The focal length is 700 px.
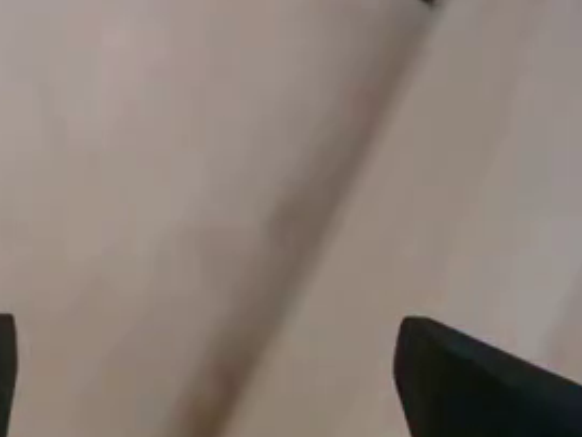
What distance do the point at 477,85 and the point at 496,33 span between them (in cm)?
2.1

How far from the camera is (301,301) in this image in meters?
0.24

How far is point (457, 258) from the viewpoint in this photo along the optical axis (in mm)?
260

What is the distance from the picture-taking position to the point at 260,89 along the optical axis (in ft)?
0.95

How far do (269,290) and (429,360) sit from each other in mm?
186

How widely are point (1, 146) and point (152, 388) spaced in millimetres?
111

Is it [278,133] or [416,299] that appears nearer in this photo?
[416,299]

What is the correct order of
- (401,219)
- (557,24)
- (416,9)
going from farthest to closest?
1. (416,9)
2. (557,24)
3. (401,219)

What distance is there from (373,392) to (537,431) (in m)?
0.17

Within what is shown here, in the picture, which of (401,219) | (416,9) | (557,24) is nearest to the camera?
(401,219)

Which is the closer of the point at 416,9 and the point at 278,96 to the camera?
the point at 278,96

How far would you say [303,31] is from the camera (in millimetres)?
299

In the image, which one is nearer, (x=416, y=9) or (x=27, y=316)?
(x=27, y=316)

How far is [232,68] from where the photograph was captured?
0.29 m

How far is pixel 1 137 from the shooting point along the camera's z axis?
0.26 m

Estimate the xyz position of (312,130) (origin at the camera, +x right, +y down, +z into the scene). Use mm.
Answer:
(7, -36, 296)

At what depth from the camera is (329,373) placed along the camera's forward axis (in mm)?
242

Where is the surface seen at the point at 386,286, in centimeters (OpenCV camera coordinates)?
(3.1, 2.3, 25.1)

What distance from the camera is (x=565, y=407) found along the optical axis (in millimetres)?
82

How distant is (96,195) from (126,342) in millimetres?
59

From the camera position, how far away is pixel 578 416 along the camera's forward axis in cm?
8.0

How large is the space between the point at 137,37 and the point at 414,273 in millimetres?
140

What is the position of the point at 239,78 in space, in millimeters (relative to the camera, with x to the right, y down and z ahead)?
(-22, -57, 289)
